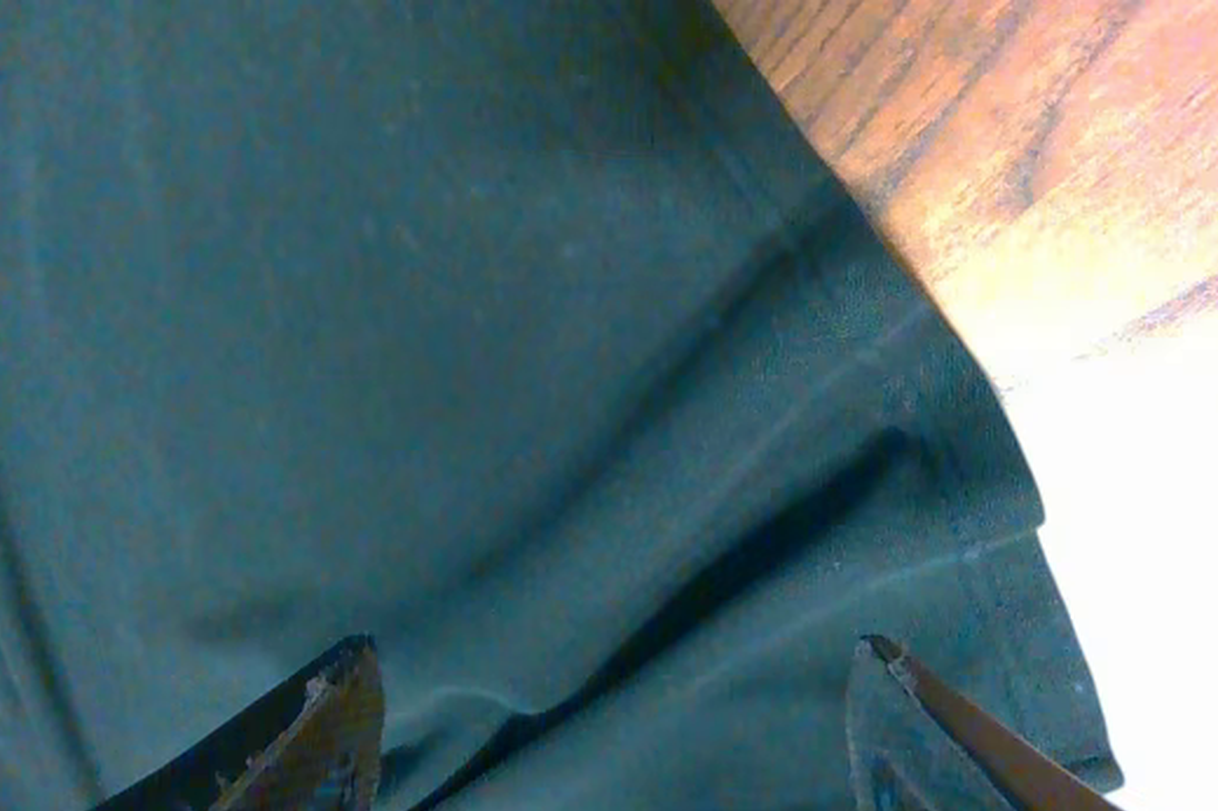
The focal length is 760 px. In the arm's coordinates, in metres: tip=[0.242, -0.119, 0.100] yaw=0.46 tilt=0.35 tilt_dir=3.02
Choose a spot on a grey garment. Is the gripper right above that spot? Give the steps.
Grey garment: pixel (411, 336)
Spot straight below the gripper: (741, 454)
Gap right in the picture ≈ -0.096 m
Gap up in the picture ≈ 0.026 m
Picture right, in the arm's axes = (cos(yaw), sin(yaw)) = (cos(0.46), sin(0.46)) = (0.896, 0.444)
Picture up, in the arm's axes = (-sin(yaw), cos(yaw)) = (-0.444, 0.896)
Move = gap right * picture right + gap up * picture up = -0.096 * (0.896, 0.444) + 0.026 * (-0.444, 0.896) = (-0.098, -0.019) m
Goal = tip + move = (0.242, -0.119) + (-0.098, -0.019) = (0.144, -0.138) m
Distance to move = sqrt((-0.098)^2 + (-0.019)^2) = 0.100 m
Lined up (within 0.02 m)? 0.100 >= 0.02, so no
